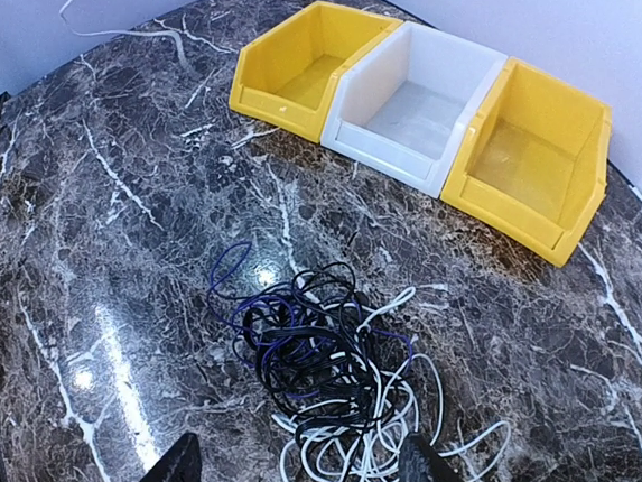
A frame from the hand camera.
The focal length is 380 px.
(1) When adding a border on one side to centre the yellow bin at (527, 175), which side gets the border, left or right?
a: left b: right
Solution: b
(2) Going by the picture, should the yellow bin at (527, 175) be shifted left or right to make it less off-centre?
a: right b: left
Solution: b
